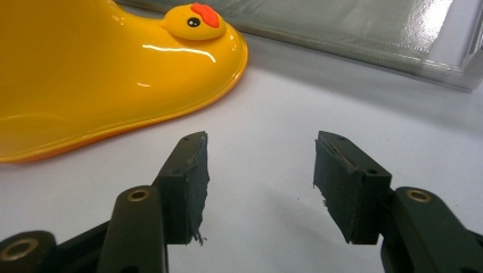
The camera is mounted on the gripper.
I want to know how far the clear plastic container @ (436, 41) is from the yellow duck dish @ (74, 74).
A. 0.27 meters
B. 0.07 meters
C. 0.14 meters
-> A
